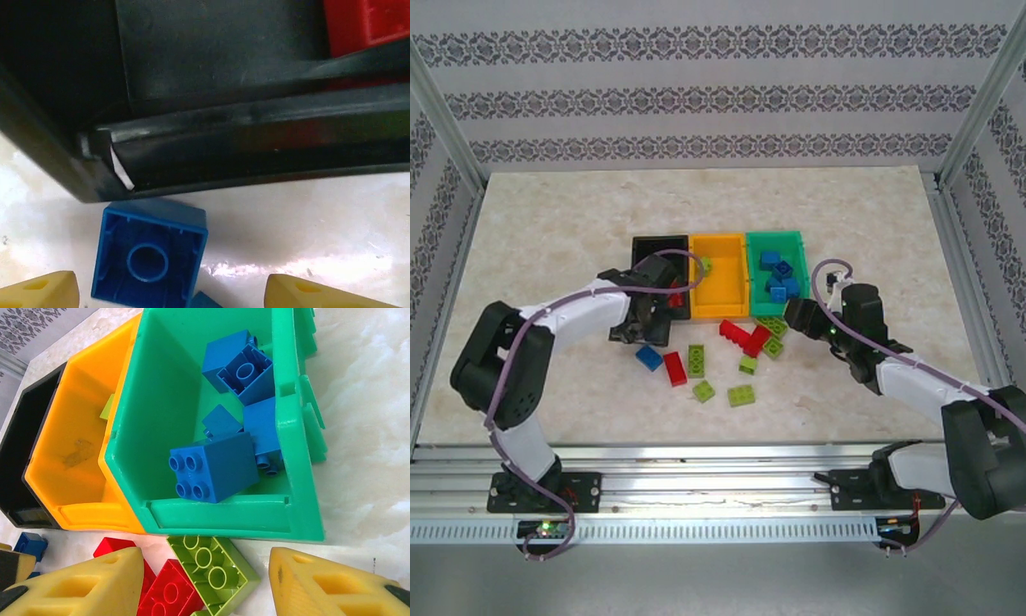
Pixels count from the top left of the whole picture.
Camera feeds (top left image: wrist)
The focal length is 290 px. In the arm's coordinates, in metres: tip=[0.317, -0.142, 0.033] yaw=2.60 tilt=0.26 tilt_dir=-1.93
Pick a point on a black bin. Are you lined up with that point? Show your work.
Black bin: pixel (48, 111)
Going straight down, the gripper lands at: (172, 276)
Gap right in the picture ≈ -0.019 m
Gap up in the picture ≈ 0.054 m
Picture right, in the arm's axes = (cos(yaw), sin(yaw)) = (cos(2.60), sin(2.60)) = (-0.857, 0.516)
Picture up, in the arm's axes = (-sin(yaw), cos(yaw)) = (-0.516, -0.857)
Move = gap right · picture right + gap up · picture up = -0.019 · (-0.857, 0.516) + 0.054 · (-0.516, -0.857) = (-0.012, -0.056) m
Target = tip + move = (0.317, -0.142) + (-0.012, -0.056) = (0.305, -0.198) m
Length of the move = √((-0.012)² + (-0.056)²) = 0.057 m
Lined up (within 0.02 m)? 0.057 ≥ 0.02, so no
